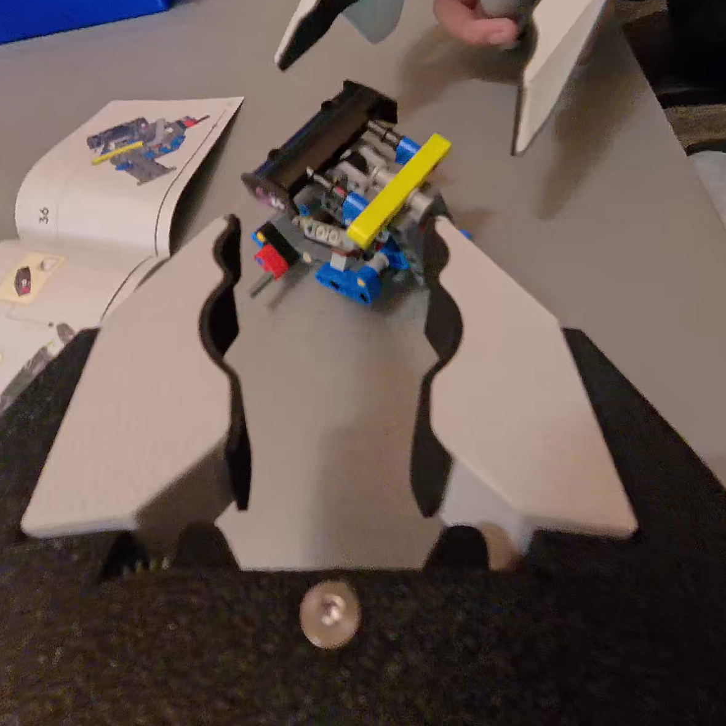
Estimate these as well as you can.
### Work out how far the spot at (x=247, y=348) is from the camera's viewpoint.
It's about 22.5 cm away.

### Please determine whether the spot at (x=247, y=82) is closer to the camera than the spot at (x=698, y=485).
no

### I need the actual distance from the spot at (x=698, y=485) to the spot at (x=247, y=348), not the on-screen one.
Just about 18.3 cm.

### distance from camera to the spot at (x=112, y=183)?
Maybe 25.6 cm.

